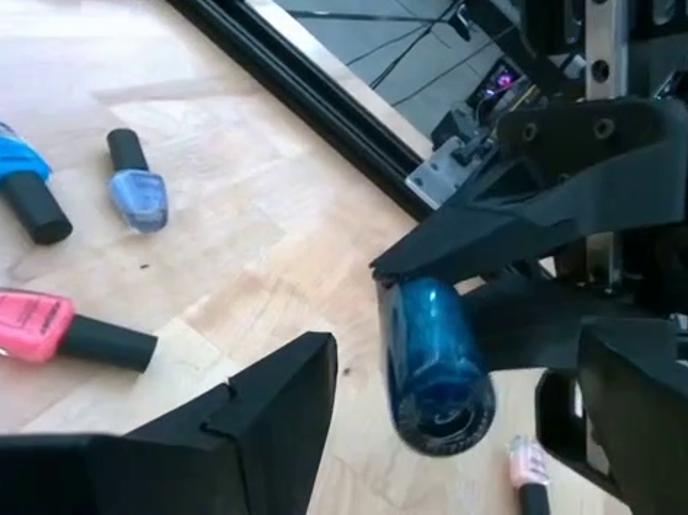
<question>What width must the gripper clear to close on the blue glitter nail polish bottle at (434, 362)? A rough figure will do.</question>
<answer>~2 cm</answer>
<question>Which sits closer to the camera, the blue glitter nail polish bottle at (434, 362) or the pink bottle at (31, 323), in this frame?</question>
<answer>the blue glitter nail polish bottle</answer>
<question>how long the blue glitter nail polish bottle at (434, 362) is? A rough figure will do.</question>
<answer>~4 cm</answer>
